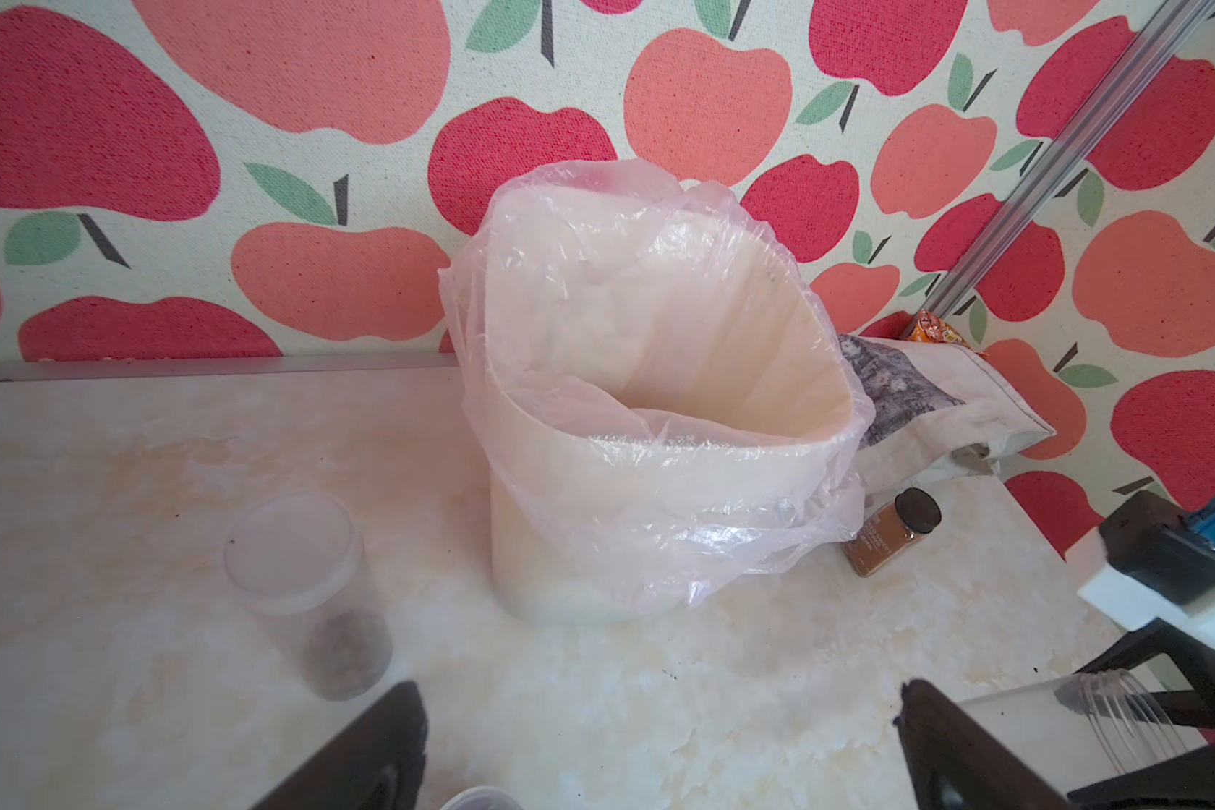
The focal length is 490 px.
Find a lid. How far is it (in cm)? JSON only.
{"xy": [294, 550], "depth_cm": 22.8}
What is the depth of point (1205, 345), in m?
0.570
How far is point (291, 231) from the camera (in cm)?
43.6
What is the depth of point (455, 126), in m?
0.424
